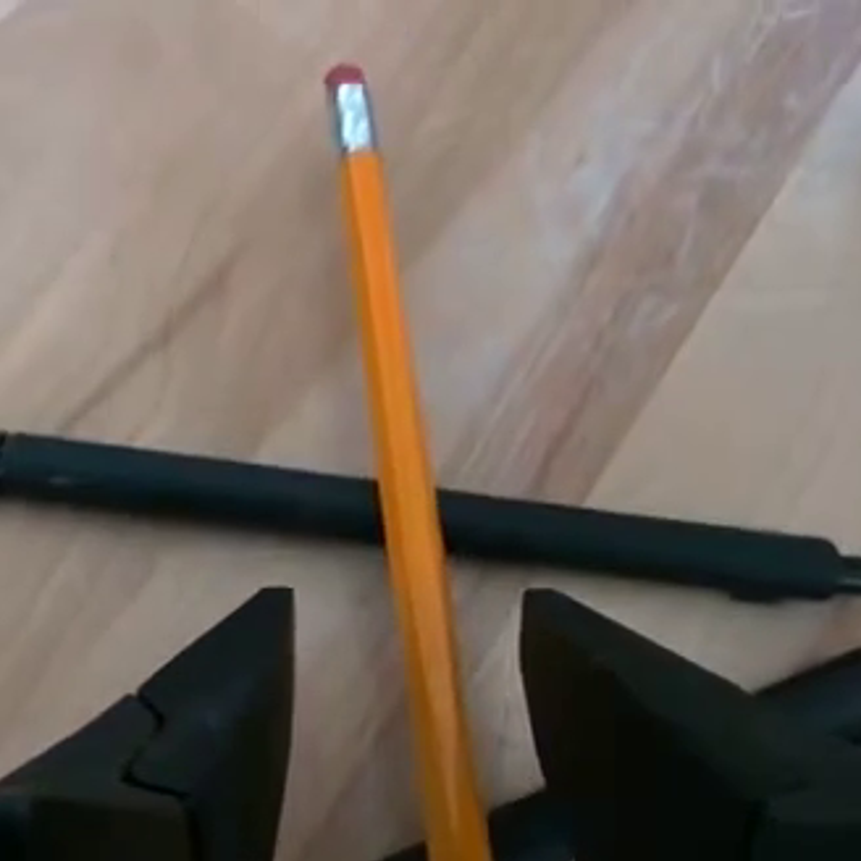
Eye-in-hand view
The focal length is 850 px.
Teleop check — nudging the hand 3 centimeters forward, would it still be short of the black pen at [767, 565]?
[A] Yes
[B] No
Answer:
B
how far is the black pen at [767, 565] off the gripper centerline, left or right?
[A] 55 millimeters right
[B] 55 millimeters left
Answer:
A
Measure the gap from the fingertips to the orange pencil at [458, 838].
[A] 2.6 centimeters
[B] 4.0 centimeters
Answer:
A
